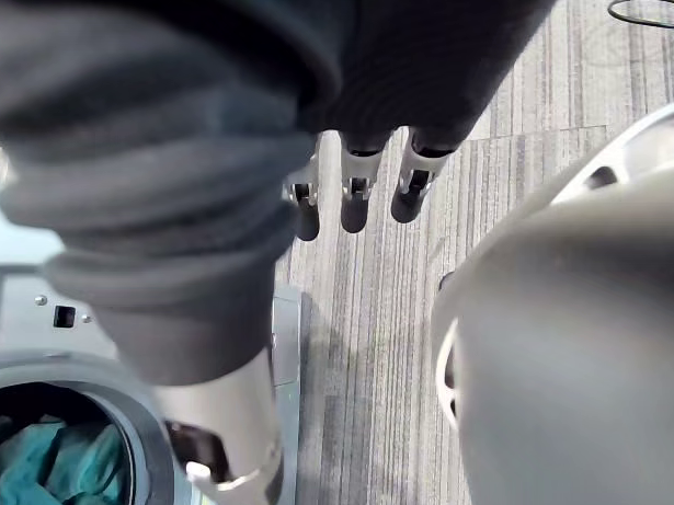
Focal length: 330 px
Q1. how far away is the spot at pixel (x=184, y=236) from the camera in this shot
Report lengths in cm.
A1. 4.8

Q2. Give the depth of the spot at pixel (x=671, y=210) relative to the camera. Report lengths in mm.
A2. 71

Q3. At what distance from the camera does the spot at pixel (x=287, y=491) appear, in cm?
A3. 53.5

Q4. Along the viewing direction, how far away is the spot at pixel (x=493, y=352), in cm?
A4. 8.8

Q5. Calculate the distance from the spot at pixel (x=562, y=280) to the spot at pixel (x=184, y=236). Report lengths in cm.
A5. 8.0

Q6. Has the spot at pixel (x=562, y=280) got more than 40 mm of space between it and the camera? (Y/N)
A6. Y.

